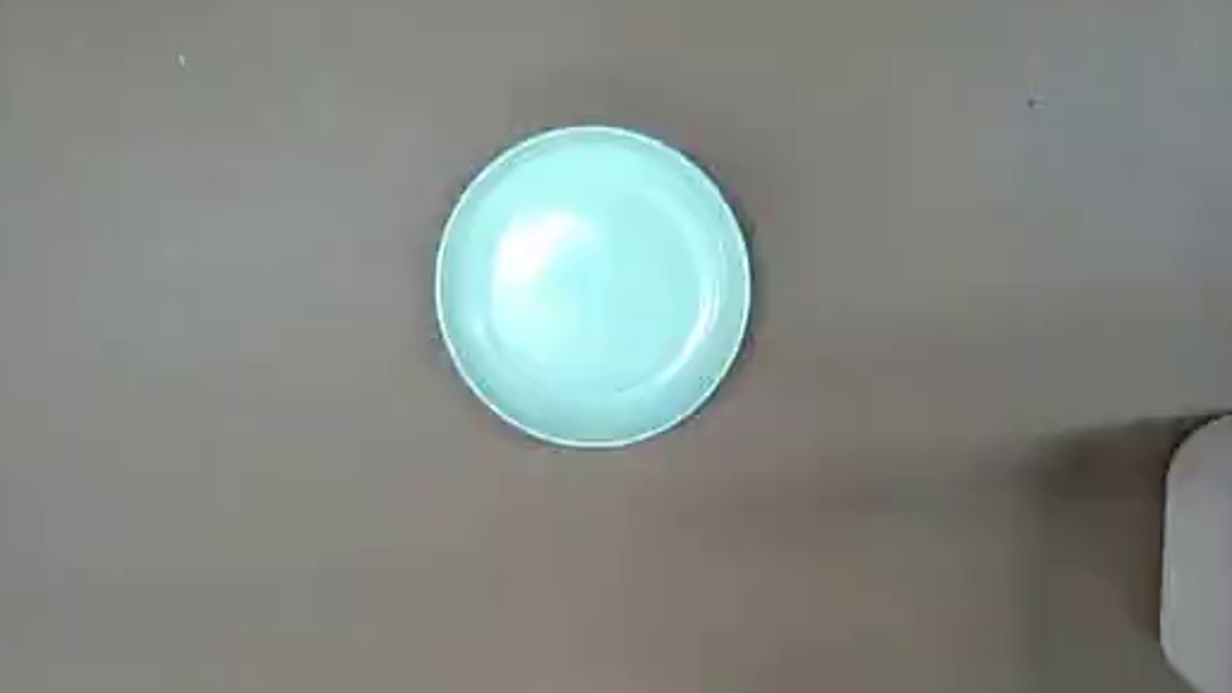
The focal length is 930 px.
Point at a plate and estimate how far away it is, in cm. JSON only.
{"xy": [593, 262], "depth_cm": 60.3}
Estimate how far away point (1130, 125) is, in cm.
59.3
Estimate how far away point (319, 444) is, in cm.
63.6
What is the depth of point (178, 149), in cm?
59.4
